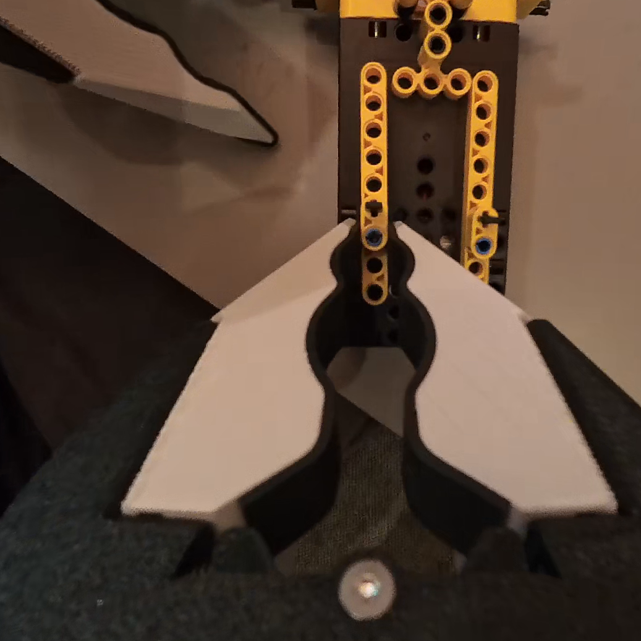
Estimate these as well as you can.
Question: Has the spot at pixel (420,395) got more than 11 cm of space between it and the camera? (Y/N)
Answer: N

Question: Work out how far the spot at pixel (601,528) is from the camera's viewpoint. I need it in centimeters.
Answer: 6.1 cm

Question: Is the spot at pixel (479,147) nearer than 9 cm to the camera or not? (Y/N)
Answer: N

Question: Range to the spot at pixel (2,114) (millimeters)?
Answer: 188 mm

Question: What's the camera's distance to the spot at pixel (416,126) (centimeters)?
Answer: 14.8 cm

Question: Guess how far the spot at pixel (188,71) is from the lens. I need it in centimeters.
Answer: 14.4 cm

